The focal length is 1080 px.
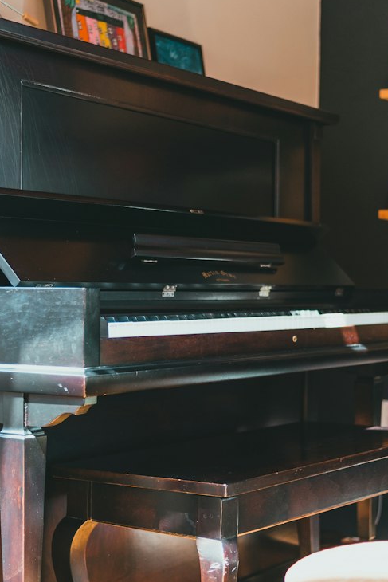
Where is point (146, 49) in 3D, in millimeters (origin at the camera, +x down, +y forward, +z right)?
(-715, 3220, -142)

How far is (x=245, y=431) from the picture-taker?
2996mm

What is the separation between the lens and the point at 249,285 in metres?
2.69

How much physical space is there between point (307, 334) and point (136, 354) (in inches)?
25.4

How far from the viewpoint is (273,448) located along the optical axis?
2579 mm

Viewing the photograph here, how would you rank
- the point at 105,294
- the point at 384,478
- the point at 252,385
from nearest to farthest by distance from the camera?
the point at 105,294
the point at 384,478
the point at 252,385

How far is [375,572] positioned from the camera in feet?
5.45

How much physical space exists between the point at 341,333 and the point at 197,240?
422 millimetres

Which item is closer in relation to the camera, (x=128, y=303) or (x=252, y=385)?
(x=128, y=303)

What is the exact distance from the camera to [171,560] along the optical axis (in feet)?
8.83

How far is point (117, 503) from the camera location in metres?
2.18

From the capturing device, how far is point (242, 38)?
3.87 m

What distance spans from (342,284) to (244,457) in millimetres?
937

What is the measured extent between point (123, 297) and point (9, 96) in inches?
18.8

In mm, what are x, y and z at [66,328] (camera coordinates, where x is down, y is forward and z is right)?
(65, 1884, -223)

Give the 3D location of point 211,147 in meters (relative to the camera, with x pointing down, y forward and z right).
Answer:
(-0.39, 2.94, 0.05)

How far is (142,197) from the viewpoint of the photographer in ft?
8.81

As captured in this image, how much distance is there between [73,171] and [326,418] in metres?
2.15

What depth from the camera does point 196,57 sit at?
354 centimetres

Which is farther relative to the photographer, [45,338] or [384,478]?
[384,478]

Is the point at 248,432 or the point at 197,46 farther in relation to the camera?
the point at 197,46

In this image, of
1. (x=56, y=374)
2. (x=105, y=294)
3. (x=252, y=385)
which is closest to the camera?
(x=56, y=374)

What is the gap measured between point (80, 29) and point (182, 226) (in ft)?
2.18
